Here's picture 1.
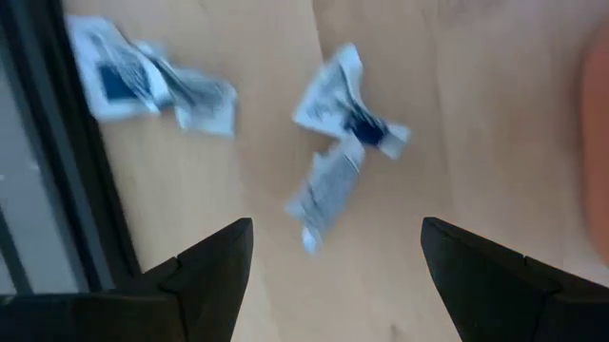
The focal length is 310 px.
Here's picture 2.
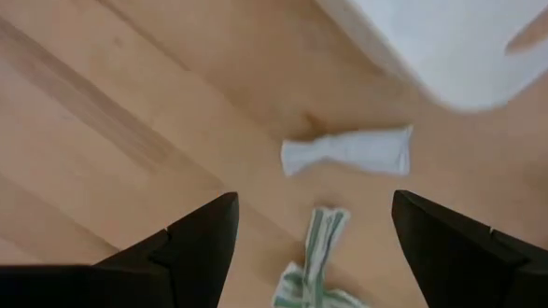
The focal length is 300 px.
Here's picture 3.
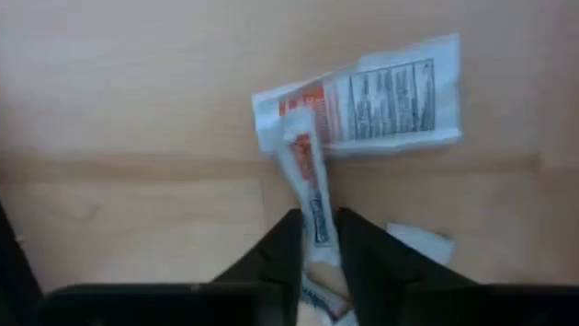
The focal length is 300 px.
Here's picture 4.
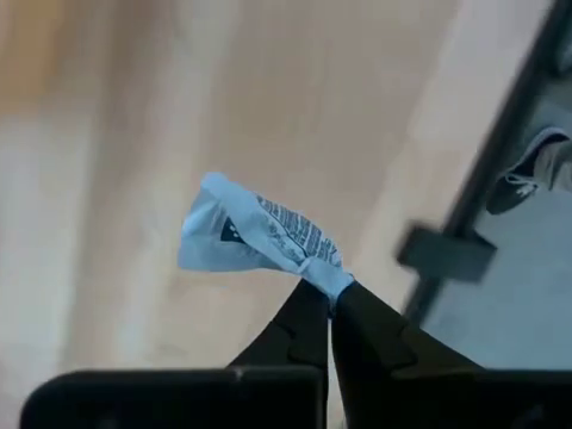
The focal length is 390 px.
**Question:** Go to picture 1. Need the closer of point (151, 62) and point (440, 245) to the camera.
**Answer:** It's point (440, 245).

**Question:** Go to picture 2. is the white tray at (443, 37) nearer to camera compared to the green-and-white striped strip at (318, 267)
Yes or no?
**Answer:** yes

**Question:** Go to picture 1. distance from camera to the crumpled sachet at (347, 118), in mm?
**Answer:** About 131 mm from the camera.

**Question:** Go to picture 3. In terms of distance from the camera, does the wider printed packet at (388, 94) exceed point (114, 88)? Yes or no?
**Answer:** no

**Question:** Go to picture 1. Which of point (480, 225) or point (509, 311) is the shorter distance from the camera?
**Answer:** Point (509, 311).

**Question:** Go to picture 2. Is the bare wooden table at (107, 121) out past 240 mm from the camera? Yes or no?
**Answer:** no

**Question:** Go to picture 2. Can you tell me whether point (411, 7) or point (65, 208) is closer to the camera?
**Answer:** That would be point (411, 7).

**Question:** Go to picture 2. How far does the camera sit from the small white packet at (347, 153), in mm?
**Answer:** The depth is 195 mm.

